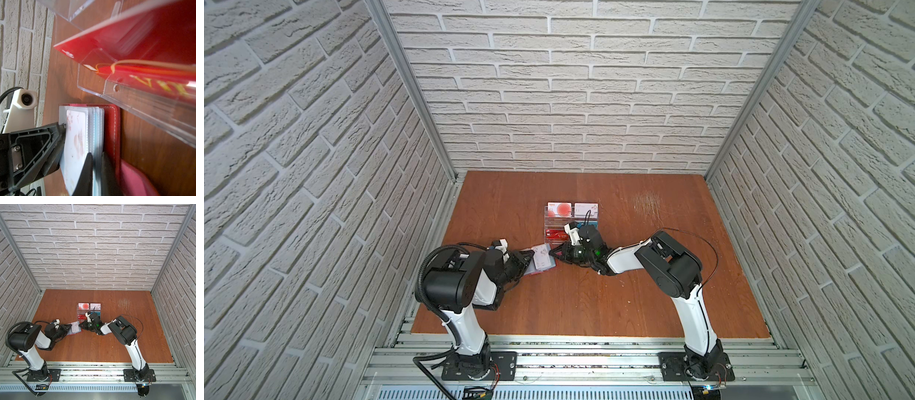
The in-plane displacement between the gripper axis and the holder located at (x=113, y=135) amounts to 0.6 in right and 0.8 in up.
